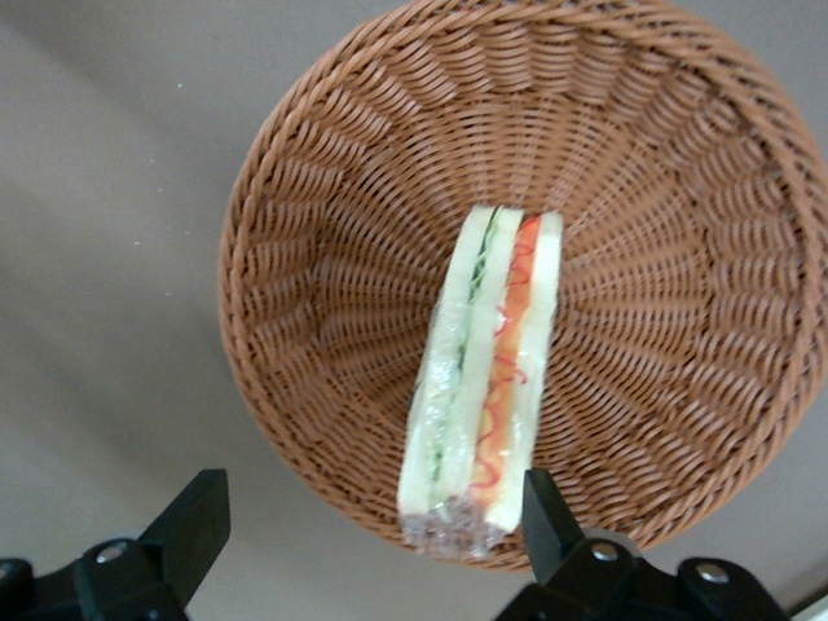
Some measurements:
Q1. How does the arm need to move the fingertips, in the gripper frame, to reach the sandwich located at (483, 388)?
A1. 4.0 cm to the right, then 1.4 cm up, then 4.9 cm forward.

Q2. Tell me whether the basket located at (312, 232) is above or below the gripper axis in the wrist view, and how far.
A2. 7.9 cm up.

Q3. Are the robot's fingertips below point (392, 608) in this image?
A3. No.

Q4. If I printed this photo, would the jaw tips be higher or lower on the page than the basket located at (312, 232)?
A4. Lower.

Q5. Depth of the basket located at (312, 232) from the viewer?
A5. 28.6 cm.

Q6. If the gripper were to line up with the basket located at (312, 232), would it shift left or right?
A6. Left.

